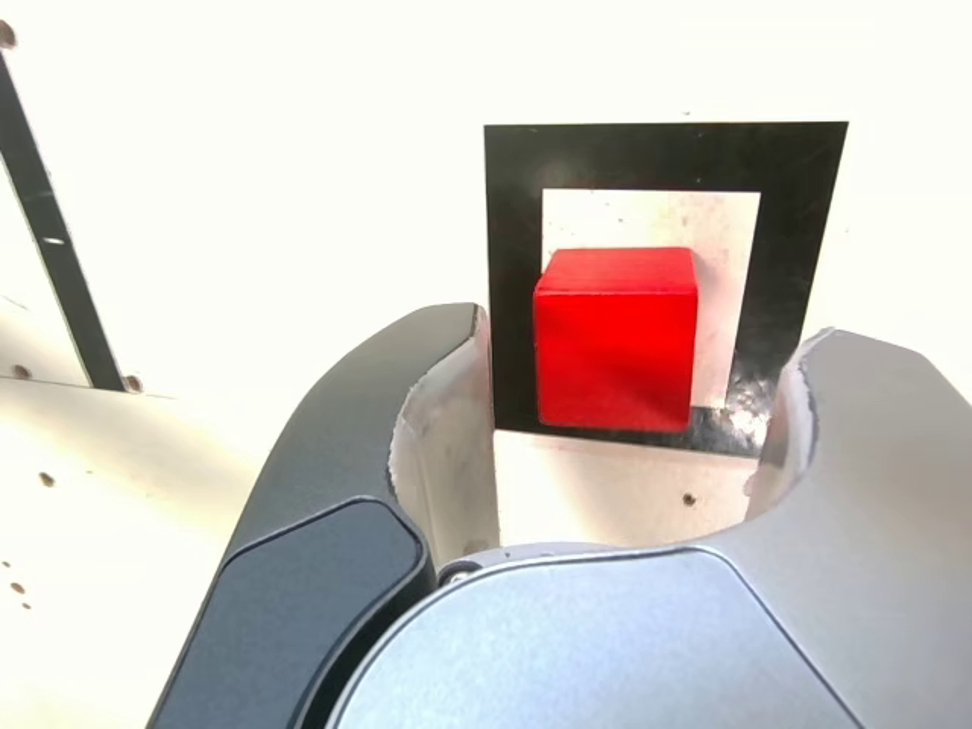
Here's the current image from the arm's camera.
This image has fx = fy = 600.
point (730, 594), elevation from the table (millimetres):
139
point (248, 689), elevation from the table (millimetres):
154
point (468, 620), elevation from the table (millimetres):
146
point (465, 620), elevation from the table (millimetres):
146
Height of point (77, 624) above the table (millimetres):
0
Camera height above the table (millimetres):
183
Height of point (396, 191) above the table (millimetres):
0
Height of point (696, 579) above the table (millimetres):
138
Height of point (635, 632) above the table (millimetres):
144
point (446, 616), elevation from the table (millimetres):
146
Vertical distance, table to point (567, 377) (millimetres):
40
